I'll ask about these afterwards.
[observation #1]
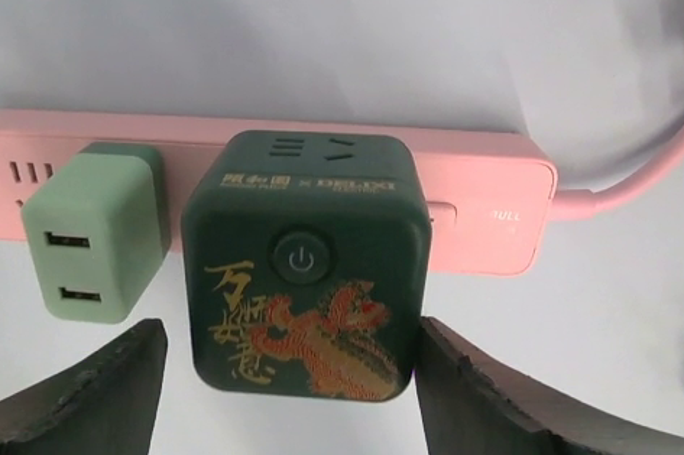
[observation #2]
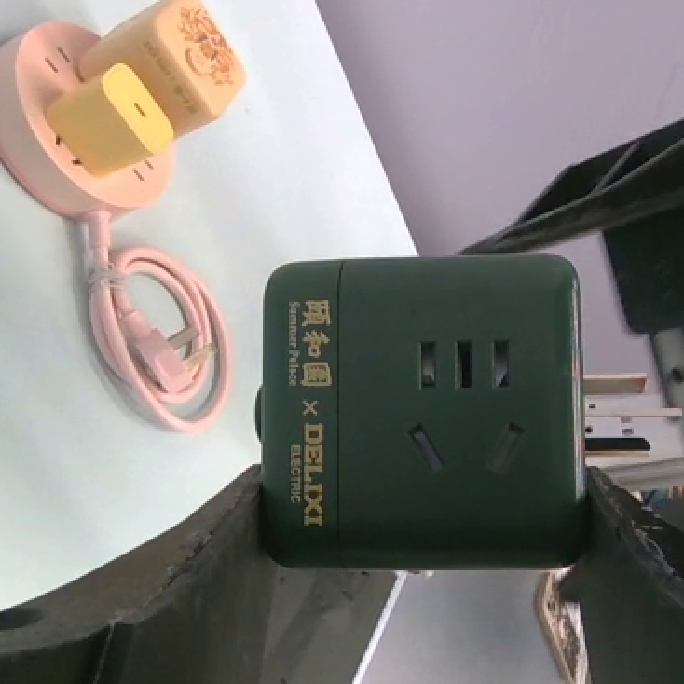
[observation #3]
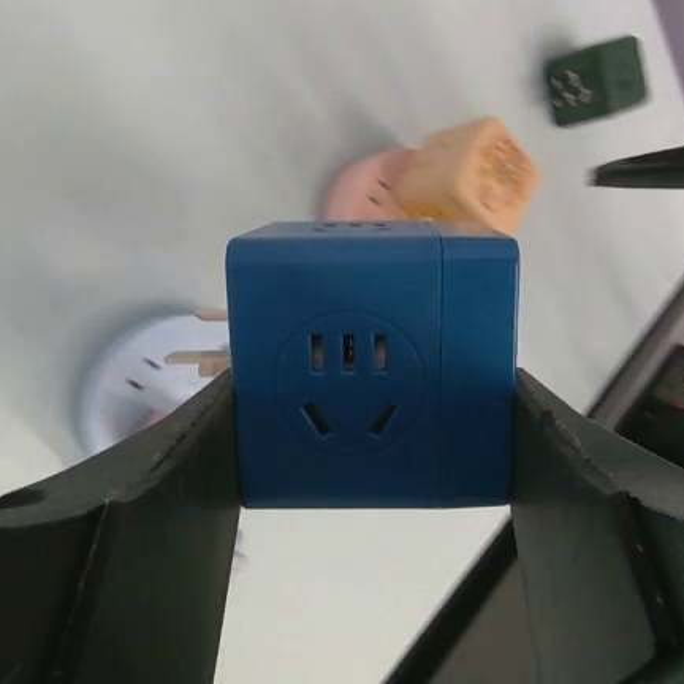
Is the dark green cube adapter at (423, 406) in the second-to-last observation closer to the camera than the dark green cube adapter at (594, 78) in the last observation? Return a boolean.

true

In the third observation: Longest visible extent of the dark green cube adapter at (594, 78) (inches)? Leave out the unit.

3.0

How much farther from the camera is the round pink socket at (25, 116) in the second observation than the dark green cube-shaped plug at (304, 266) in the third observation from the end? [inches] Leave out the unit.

9.0

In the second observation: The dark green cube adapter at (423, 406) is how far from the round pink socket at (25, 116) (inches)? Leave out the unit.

13.1

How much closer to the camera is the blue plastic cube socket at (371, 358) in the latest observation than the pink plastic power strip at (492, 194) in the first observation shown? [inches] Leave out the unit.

2.9

